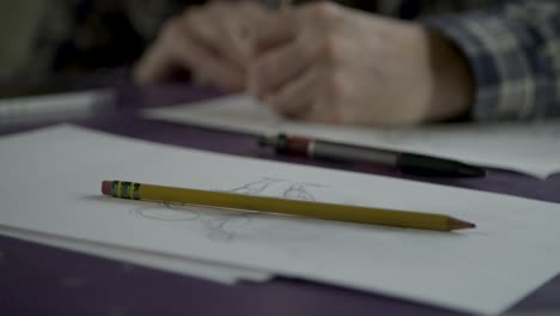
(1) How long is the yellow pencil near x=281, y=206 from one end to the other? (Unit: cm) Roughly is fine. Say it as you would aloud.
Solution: eighteen centimetres
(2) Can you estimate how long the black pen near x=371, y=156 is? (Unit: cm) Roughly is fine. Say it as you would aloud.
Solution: thirteen centimetres
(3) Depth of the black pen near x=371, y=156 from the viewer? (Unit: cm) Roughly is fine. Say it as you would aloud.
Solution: sixty-three centimetres
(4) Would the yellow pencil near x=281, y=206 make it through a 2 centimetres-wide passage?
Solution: yes
